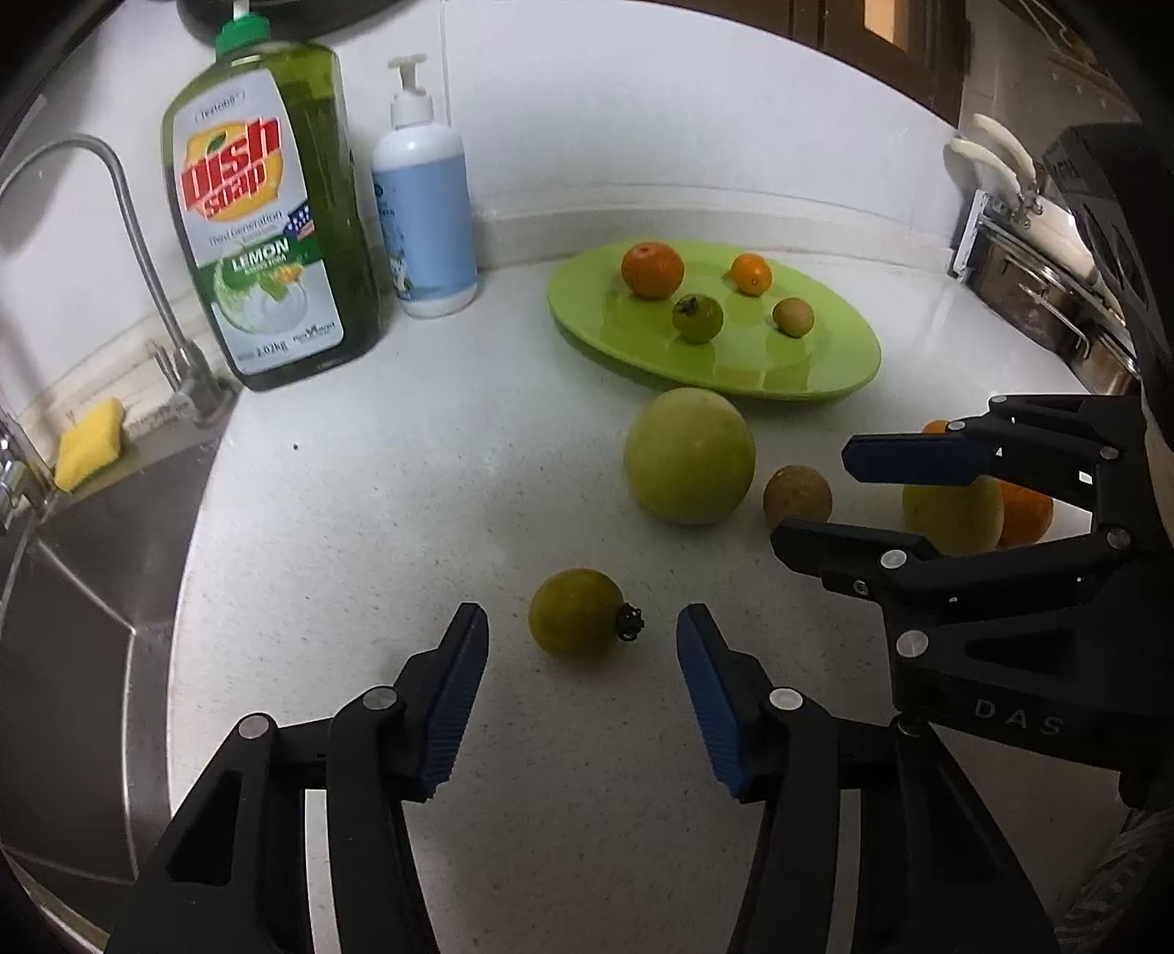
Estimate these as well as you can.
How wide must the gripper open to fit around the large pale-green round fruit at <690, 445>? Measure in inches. ~1.8 in
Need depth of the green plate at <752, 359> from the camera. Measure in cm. ~23.8 cm
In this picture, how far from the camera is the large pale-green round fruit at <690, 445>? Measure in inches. ~5.6 in
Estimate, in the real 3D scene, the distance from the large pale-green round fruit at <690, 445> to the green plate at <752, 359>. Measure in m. ~0.130 m
